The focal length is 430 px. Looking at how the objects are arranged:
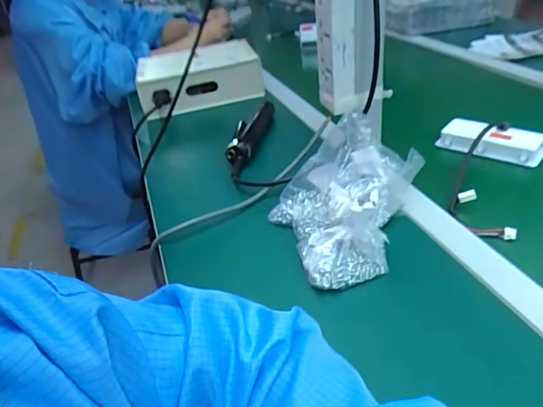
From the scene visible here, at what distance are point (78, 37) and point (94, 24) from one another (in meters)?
0.190

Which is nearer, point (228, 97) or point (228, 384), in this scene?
point (228, 384)

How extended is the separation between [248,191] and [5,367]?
454mm

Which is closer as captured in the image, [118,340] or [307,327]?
[118,340]

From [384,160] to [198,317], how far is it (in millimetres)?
375

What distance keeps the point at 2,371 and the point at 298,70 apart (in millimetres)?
1282

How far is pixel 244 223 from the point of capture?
57.7cm

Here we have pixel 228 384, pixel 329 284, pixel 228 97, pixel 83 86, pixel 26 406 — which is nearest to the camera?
pixel 26 406

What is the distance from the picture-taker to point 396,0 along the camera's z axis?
1.325m

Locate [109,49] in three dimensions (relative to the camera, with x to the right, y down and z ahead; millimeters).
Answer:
(-430, -409, 1154)

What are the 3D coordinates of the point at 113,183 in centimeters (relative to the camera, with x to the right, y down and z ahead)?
(-51.7, -6.6, 142.1)

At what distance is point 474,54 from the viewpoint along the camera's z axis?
1057 mm

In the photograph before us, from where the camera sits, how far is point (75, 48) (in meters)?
1.115

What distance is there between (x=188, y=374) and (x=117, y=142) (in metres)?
1.127

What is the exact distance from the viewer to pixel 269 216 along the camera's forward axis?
1.836ft

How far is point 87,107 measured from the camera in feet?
3.912

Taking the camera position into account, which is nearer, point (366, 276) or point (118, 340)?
point (118, 340)

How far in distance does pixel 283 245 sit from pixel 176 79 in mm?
514

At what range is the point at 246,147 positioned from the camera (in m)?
0.692

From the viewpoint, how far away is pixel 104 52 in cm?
113.8

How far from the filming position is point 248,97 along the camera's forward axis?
3.153 feet

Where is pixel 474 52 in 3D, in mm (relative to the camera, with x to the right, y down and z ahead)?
(502, -374, 1075)

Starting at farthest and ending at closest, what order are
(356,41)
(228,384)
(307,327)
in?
1. (356,41)
2. (307,327)
3. (228,384)
